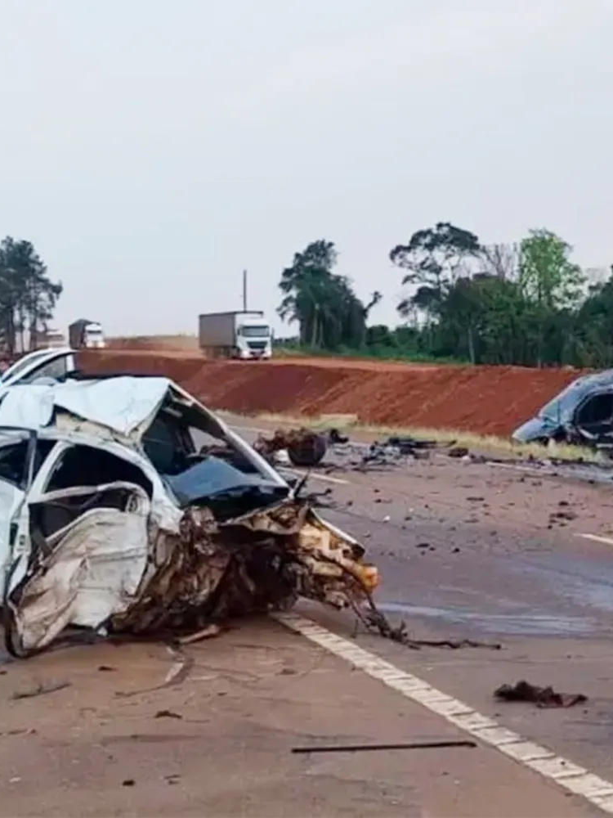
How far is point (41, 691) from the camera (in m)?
8.391
